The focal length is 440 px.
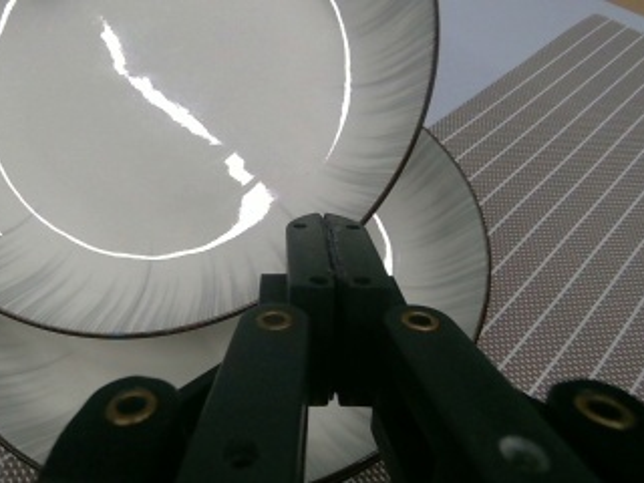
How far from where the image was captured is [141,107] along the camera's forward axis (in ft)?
0.560

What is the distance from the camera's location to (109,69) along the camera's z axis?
0.169 m

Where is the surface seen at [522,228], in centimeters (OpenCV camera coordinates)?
(9.2, -0.6, 21.0)

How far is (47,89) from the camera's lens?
0.544 ft

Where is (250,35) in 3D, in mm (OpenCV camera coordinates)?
(-29, -83, 175)

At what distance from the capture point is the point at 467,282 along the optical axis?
0.474 feet

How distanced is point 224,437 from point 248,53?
16.1 centimetres

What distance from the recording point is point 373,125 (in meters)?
0.168

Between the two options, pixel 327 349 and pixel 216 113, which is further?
pixel 216 113

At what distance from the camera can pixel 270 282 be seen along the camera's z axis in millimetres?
92

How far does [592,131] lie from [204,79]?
0.218m

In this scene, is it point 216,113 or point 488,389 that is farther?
point 216,113

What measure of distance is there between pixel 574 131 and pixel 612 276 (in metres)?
0.097

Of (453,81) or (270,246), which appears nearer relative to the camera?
(270,246)

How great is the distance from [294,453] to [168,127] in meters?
0.153

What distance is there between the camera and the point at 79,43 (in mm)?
167

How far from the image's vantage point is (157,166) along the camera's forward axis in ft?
0.554

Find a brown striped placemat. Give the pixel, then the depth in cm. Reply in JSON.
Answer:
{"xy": [608, 202], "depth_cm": 22.7}
